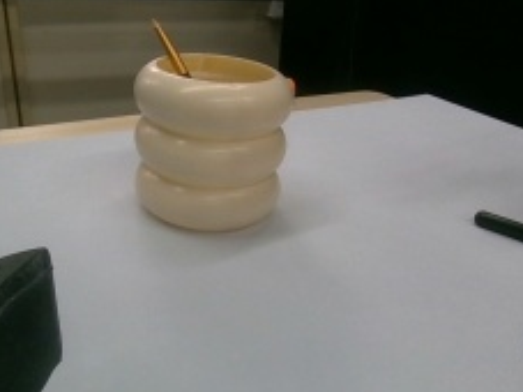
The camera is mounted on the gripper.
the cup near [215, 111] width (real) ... 95 millimeters.
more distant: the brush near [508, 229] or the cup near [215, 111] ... The brush.
